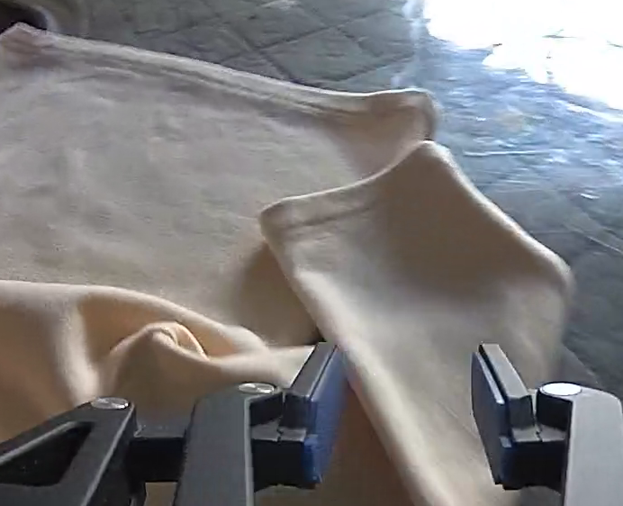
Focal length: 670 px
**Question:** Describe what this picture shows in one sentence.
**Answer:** A gripper with two dark jaws is over a rumpled piece of cream fabric lying on a shiny grey surface with a diamond pattern.

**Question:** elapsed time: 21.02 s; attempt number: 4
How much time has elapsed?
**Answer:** The elapsed time is 21.02 s.

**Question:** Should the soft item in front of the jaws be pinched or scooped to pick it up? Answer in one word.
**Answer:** Pinched

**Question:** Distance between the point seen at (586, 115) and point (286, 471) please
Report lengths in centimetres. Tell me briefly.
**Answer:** I get 28.5 cm.

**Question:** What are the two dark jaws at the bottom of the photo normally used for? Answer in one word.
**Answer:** Gripping

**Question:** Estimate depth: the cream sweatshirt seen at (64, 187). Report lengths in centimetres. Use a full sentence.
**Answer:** The camera is 28.8 cm from the cream sweatshirt seen at (64, 187).

